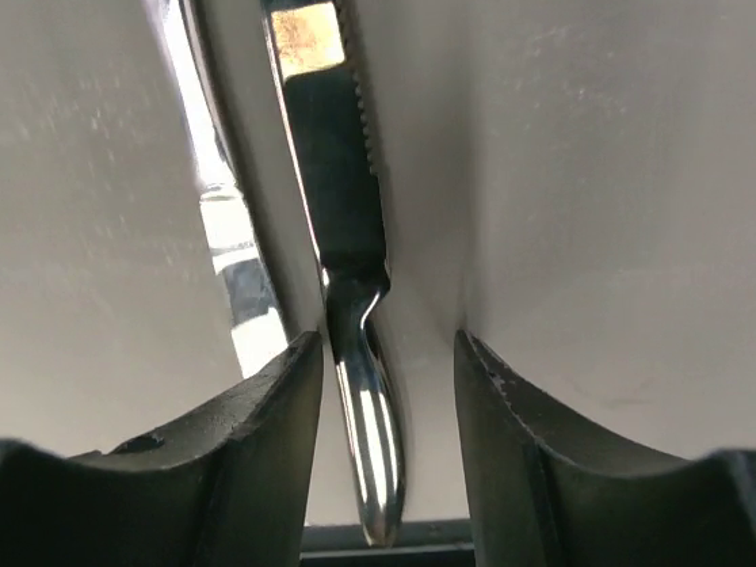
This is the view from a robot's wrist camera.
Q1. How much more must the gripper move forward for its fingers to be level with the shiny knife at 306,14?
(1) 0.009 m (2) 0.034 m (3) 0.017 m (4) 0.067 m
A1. (2) 0.034 m

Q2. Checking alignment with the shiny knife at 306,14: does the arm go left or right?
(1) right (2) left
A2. (2) left

